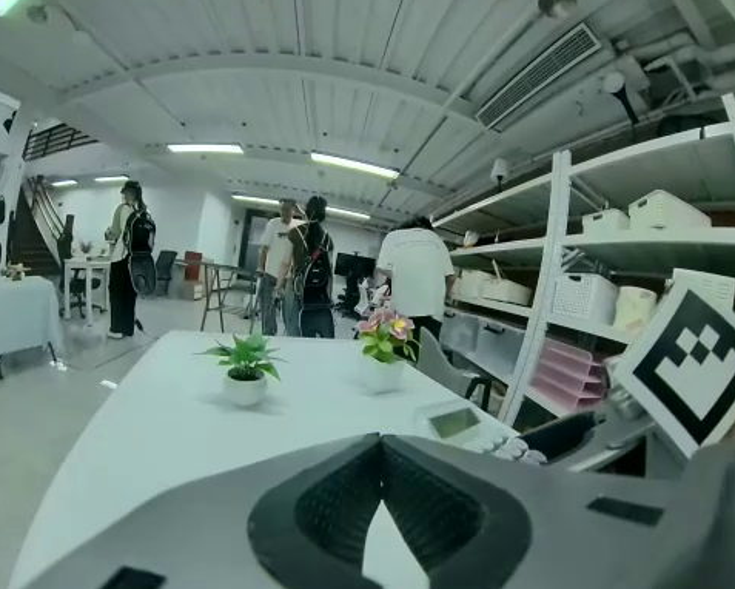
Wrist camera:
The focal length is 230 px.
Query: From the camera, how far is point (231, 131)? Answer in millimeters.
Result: 2980 mm
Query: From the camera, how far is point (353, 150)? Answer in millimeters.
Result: 3333 mm
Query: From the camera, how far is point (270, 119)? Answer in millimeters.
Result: 2693 mm
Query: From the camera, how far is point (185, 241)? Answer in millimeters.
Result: 4397 mm
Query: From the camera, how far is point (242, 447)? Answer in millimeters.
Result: 230 mm
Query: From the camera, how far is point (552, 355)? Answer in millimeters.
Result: 982 mm
